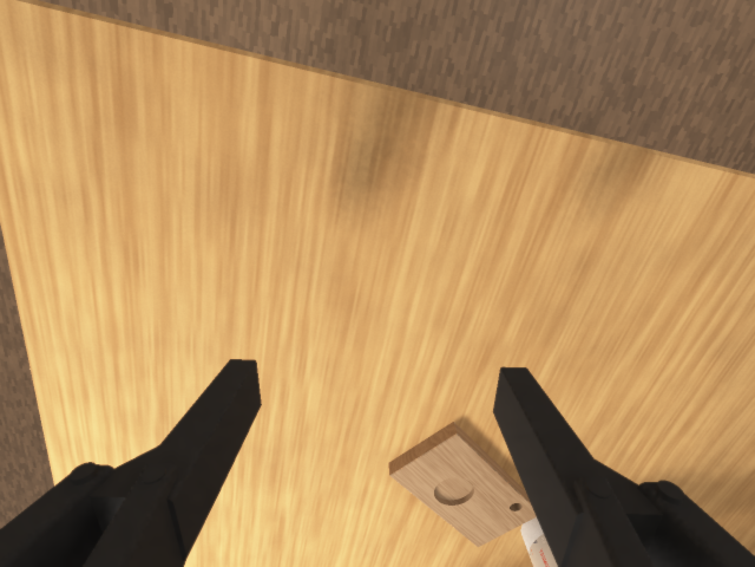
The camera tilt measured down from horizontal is 67°.
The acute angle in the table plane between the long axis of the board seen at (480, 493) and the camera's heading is 38°.
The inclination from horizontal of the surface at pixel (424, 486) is 0°.
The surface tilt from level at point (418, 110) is 0°.
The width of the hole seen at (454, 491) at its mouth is 3 cm.
